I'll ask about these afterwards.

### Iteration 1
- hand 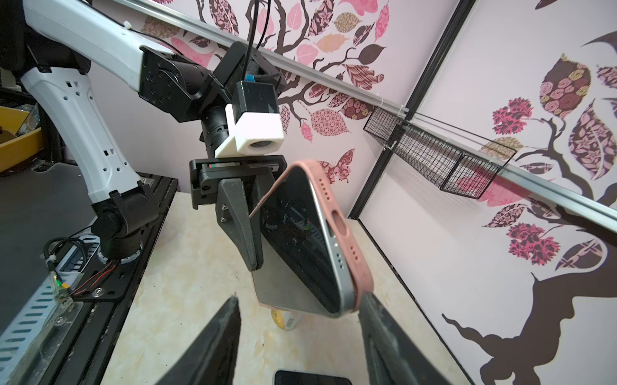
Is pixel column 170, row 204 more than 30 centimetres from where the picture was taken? Yes
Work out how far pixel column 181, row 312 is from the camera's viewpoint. About 39.7 centimetres
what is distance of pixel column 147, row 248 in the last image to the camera About 47.6 centimetres

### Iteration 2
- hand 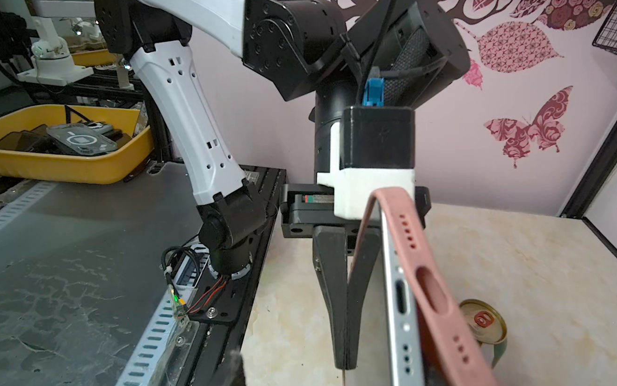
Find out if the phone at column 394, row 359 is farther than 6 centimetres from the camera Yes
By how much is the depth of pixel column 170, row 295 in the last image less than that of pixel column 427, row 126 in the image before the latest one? 27.5 centimetres
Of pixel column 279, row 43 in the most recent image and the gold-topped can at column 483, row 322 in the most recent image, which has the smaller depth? Pixel column 279, row 43 in the most recent image
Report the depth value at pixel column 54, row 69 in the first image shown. About 31.6 centimetres
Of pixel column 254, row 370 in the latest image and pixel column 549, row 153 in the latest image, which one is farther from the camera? Pixel column 549, row 153 in the latest image
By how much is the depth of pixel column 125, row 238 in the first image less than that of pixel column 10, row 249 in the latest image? 13.9 centimetres
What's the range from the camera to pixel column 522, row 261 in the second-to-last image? About 49.0 centimetres
